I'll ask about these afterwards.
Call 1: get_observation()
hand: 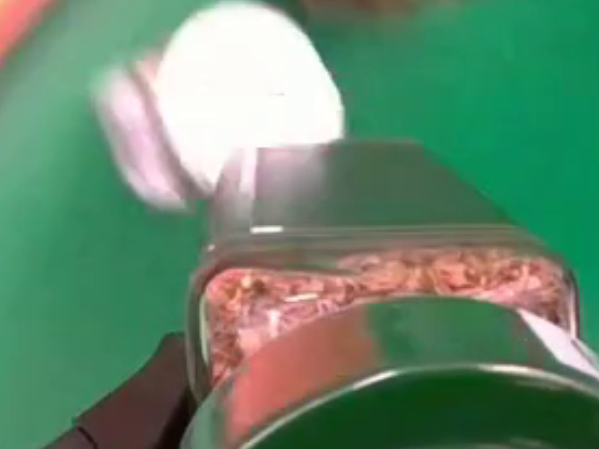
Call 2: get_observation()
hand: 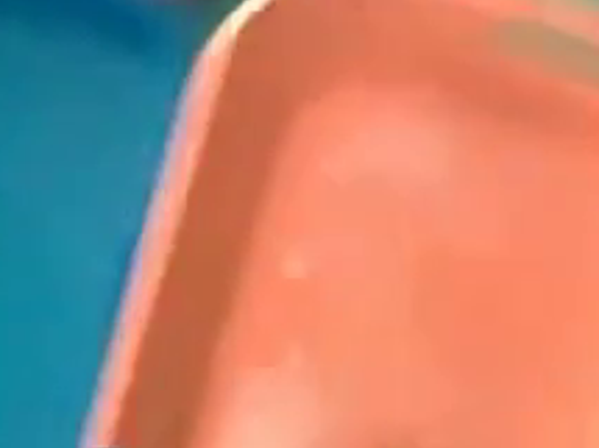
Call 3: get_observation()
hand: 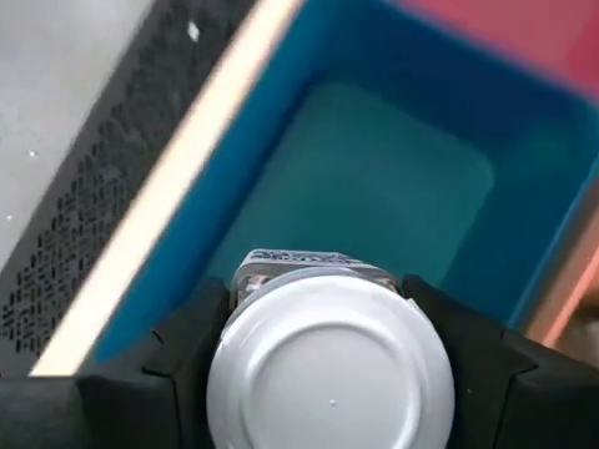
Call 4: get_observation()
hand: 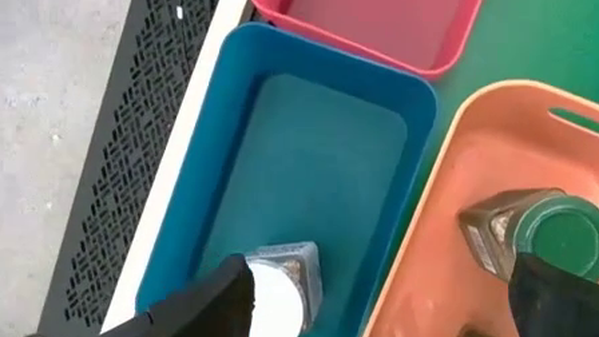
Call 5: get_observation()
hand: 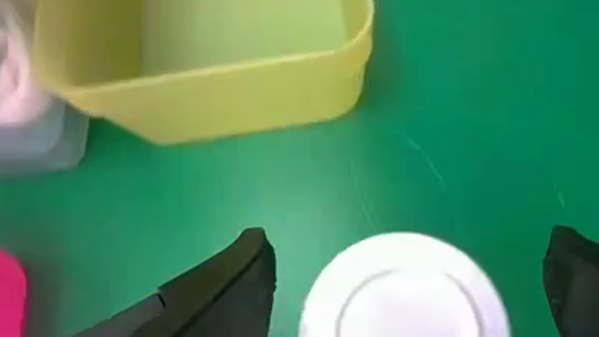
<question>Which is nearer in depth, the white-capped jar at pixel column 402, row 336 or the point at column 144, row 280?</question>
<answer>the white-capped jar at pixel column 402, row 336</answer>
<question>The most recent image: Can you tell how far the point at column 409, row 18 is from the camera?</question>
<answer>approx. 0.247 m</answer>
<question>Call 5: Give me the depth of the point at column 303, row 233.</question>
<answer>approx. 0.218 m</answer>
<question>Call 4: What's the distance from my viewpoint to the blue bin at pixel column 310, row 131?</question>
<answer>approx. 0.305 m</answer>
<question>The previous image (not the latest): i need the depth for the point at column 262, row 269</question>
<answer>approx. 0.196 m</answer>
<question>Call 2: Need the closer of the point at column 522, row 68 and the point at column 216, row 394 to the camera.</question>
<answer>the point at column 522, row 68</answer>
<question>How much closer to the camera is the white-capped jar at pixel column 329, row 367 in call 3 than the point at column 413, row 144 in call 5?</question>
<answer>0.150 m</answer>
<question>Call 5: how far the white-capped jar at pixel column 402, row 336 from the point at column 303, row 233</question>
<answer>approx. 0.127 m</answer>
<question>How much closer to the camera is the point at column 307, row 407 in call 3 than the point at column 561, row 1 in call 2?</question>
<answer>0.182 m</answer>
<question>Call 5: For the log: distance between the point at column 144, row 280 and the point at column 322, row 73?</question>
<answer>approx. 0.120 m</answer>
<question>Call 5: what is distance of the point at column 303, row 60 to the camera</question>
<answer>approx. 0.172 m</answer>
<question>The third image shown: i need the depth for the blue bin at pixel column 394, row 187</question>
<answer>approx. 0.214 m</answer>
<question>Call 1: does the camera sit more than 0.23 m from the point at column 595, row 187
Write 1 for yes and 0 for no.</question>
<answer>1</answer>
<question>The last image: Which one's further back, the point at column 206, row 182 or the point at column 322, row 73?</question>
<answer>the point at column 206, row 182</answer>
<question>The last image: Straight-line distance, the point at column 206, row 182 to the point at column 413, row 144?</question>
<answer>approx. 0.098 m</answer>
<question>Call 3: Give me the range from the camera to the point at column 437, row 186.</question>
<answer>approx. 0.214 m</answer>
